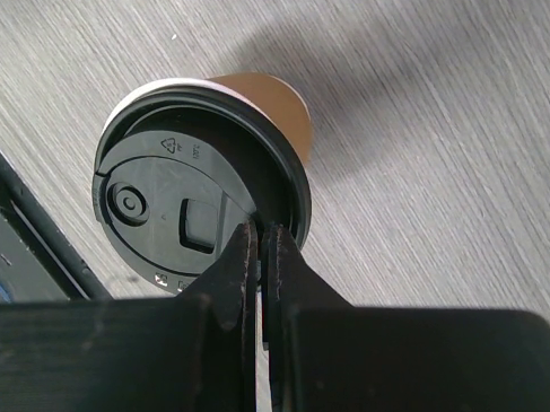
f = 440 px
From the lens, the point at (515, 128) is about 22.4 cm away.
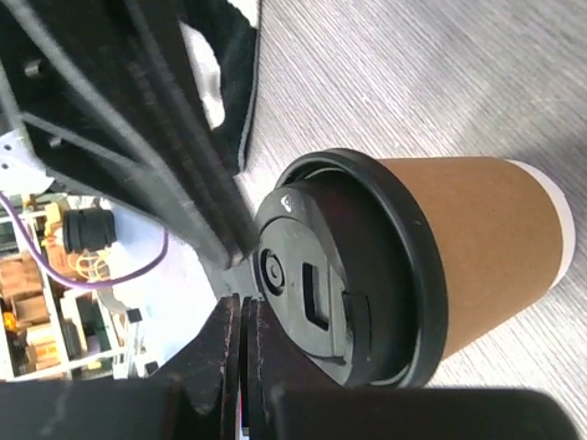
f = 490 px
From the lens, the point at (338, 231) is about 14.0 cm away.
